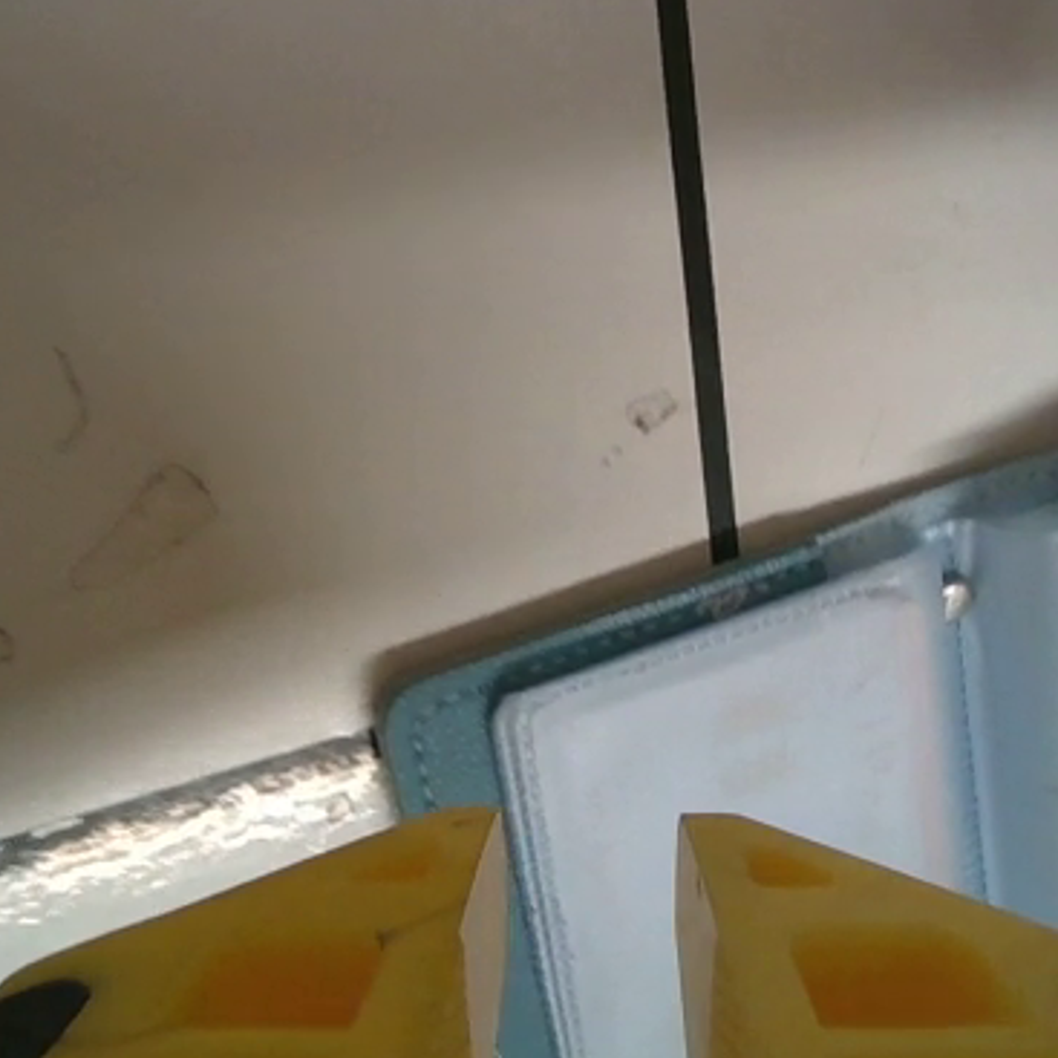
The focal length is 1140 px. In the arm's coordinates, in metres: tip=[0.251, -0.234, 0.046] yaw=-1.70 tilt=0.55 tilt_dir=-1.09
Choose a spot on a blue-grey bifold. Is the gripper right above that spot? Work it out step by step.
Blue-grey bifold: pixel (439, 736)
Spot straight below the gripper: (442, 716)
Offset right in the image ≈ 0.000 m
Offset up in the image ≈ -0.002 m
Image right, in the arm's axes = (cos(yaw), sin(yaw)) = (cos(-1.70), sin(-1.70)) = (-0.129, -0.992)
Image up, in the arm's axes = (-sin(yaw), cos(yaw)) = (0.992, -0.129)
Move = offset right × image right + offset up × image up = 0.000 × (-0.129, -0.992) + (-0.002) × (0.992, -0.129) = (-0.002, 0.000) m
Target = tip + move = (0.251, -0.234) + (-0.002, 0.000) = (0.249, -0.234) m
Distance to move = √((-0.002)² + 0.000²) = 0.002 m
Lined up (within 0.02 m)? 0.002 < 0.02, so yes
